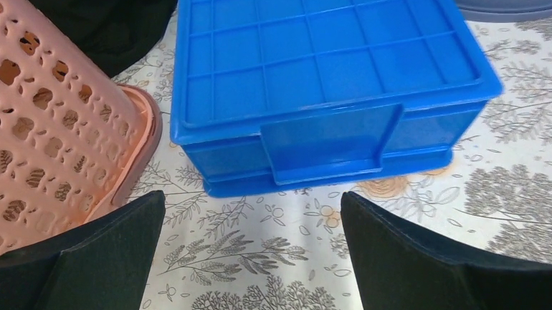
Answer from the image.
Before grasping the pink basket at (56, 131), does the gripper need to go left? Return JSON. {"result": true}
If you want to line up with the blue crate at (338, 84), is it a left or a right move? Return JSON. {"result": "right"}
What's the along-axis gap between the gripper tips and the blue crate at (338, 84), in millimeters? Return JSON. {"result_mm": 71}
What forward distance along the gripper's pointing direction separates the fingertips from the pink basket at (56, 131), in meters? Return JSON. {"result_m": 0.06}
